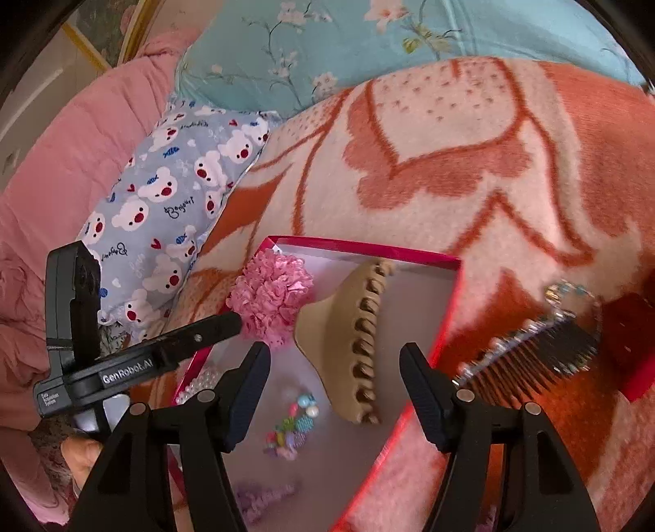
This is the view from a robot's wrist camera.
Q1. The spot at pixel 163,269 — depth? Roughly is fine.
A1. around 36 cm

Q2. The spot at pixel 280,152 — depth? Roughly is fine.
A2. around 40 cm

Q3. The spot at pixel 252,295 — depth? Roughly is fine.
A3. around 22 cm

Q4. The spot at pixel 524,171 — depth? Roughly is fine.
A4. around 17 cm

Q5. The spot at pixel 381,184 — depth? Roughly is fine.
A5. around 25 cm

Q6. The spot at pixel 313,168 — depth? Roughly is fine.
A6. around 33 cm

